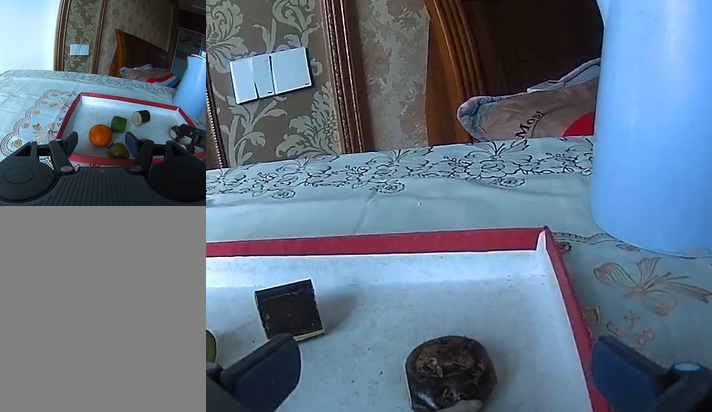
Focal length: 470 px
The range from the camera to the pale blue electric kettle at (680, 96) is 296 mm.
The surface at (578, 4) sits deeper in the scene than the surface at (303, 216), by 1099 mm.
Depth comparison of the surface at (560, 347) and the surface at (681, 174): the farther is the surface at (681, 174).
Between the surface at (552, 280) and the surface at (557, 184), the one that lies farther from the camera is the surface at (557, 184).
From where the picture was taken, the surface at (459, 272) is about 303 mm away.
The actual distance between the surface at (552, 280) and the pale blue electric kettle at (680, 96) is close to 156 mm.
